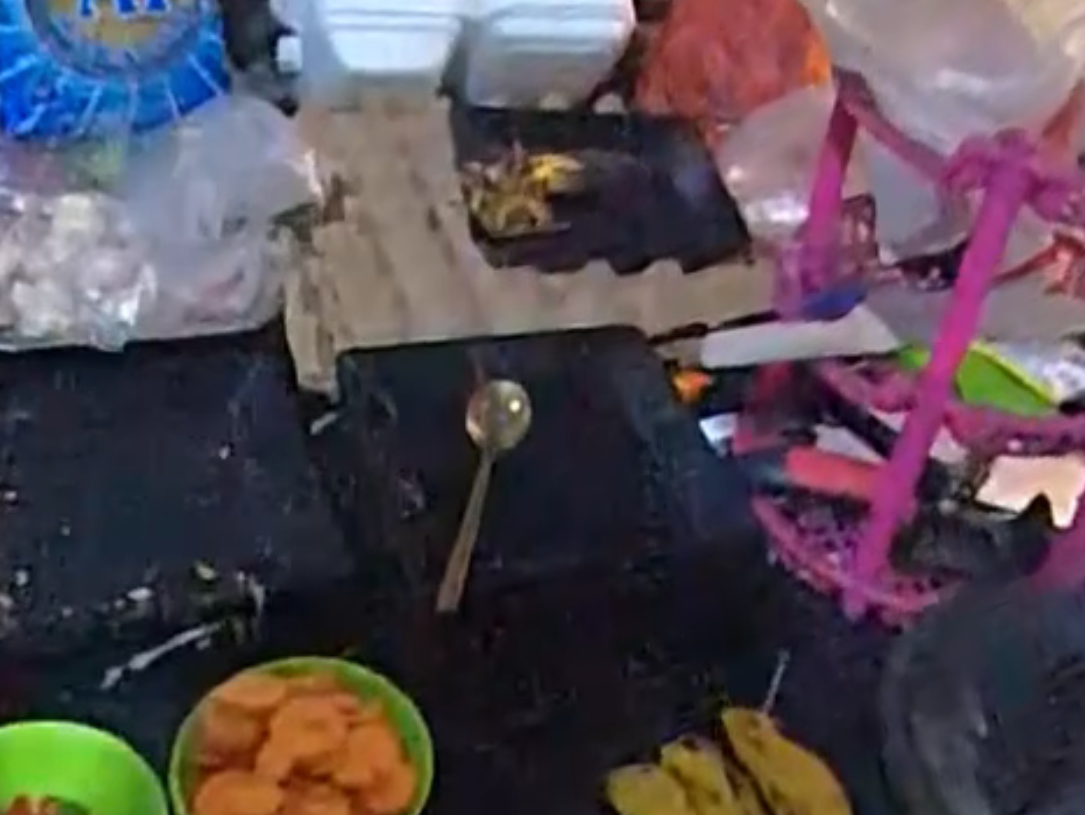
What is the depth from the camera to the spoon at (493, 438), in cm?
76.9
